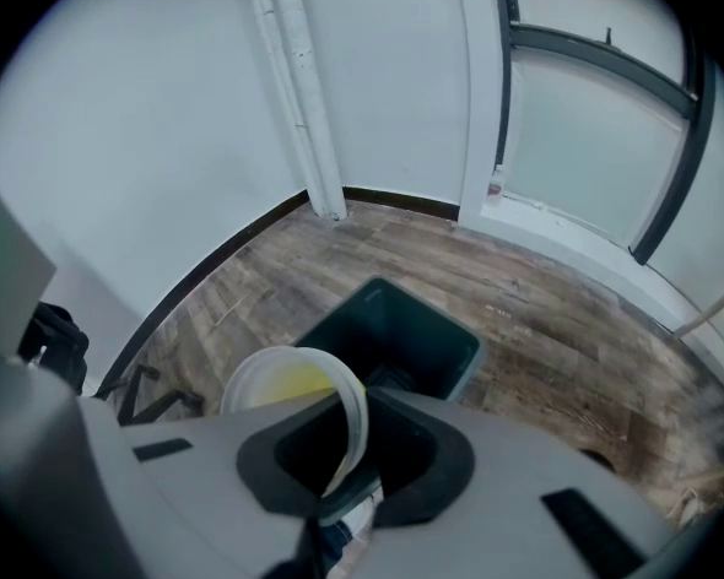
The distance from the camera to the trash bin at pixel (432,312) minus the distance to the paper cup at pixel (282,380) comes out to 111 mm.
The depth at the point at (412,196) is 857 mm.
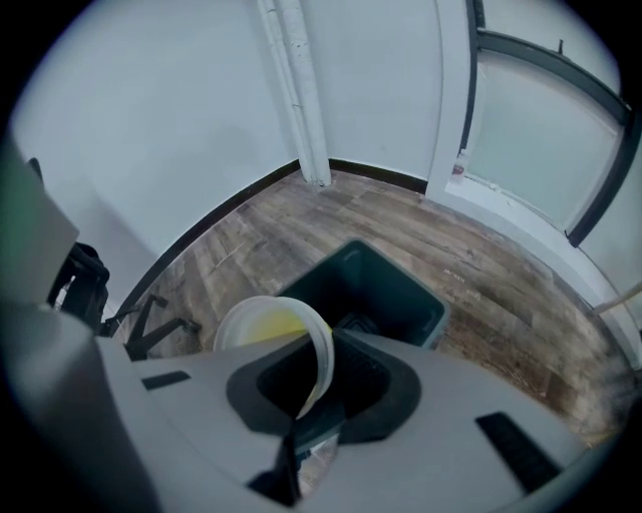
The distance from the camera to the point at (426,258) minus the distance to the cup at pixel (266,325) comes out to 387 mm.
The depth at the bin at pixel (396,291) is 222 mm.
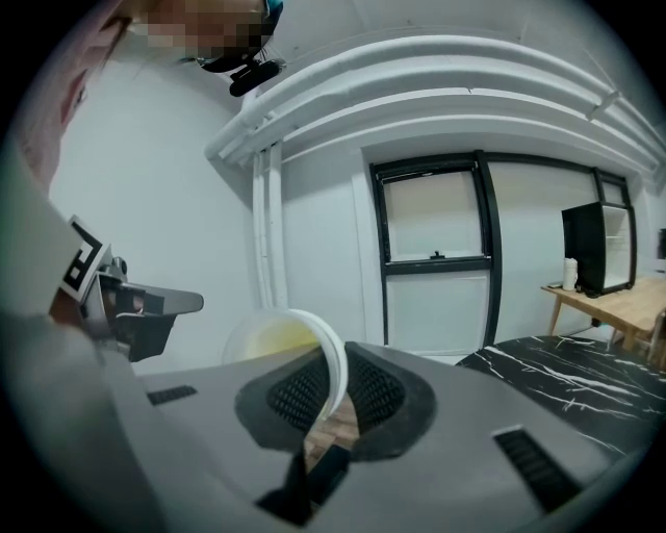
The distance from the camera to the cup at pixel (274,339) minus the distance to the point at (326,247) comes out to -1019 mm.
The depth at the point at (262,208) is 1088 mm.
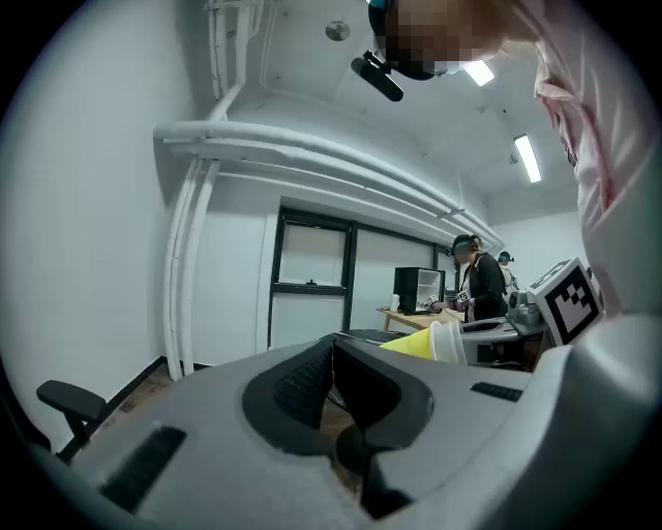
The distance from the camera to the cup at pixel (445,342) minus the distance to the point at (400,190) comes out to -1316 mm.
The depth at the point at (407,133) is 1725 mm.
